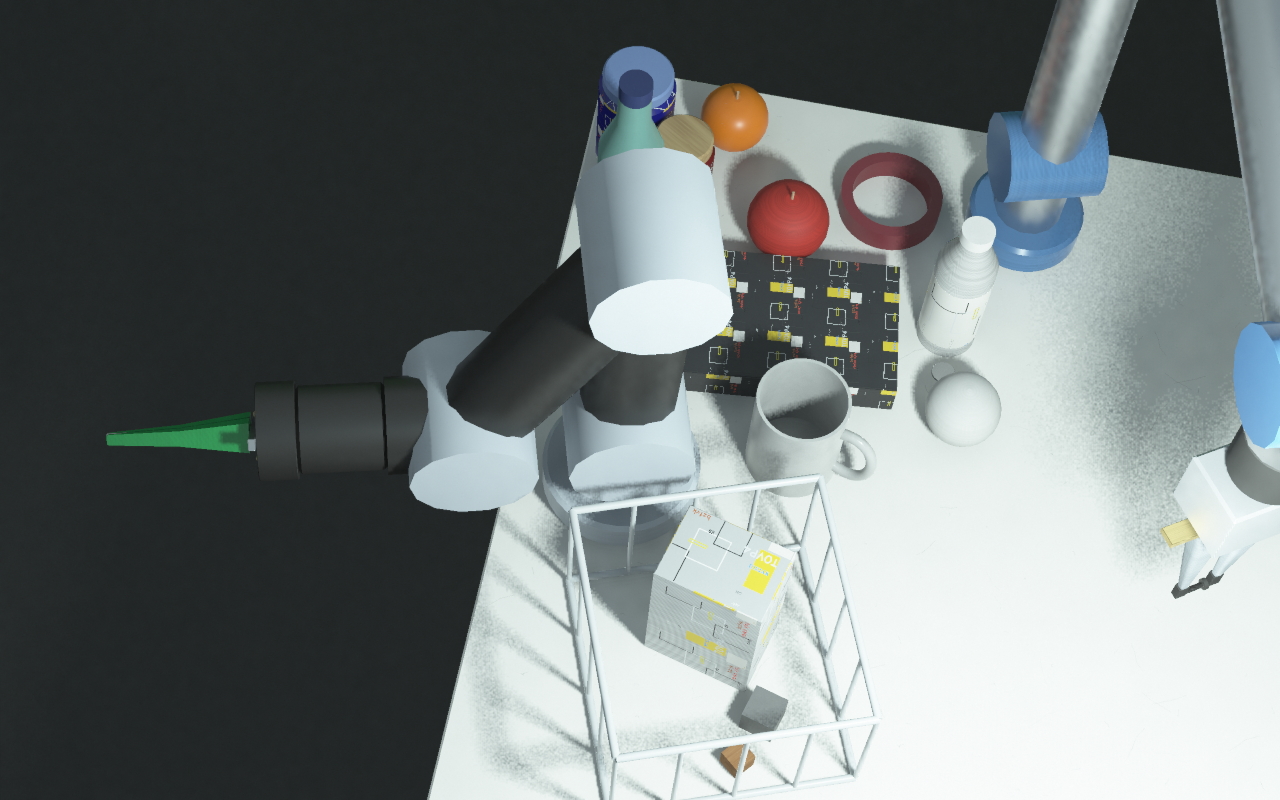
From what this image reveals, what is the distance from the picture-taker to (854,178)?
2058 mm

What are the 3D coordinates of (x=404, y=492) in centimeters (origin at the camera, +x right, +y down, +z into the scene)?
(-30.3, 11.9, 274.8)

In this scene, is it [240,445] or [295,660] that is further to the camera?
[295,660]

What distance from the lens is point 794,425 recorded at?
76.55 inches

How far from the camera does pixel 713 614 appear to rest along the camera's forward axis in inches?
67.62

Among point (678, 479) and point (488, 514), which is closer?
point (678, 479)

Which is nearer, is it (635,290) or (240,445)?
(635,290)

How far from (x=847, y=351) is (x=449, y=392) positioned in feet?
1.32

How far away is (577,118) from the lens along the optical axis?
3053 mm

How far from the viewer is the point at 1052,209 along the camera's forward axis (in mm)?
1993

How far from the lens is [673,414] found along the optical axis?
1769mm

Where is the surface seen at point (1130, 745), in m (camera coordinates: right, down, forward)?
(0.416, 0.293, 1.812)

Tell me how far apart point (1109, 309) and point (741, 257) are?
35.5cm

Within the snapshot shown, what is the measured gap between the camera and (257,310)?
9.419 ft

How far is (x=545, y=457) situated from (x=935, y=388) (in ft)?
1.16

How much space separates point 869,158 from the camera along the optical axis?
6.793 ft

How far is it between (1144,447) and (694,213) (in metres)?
0.60
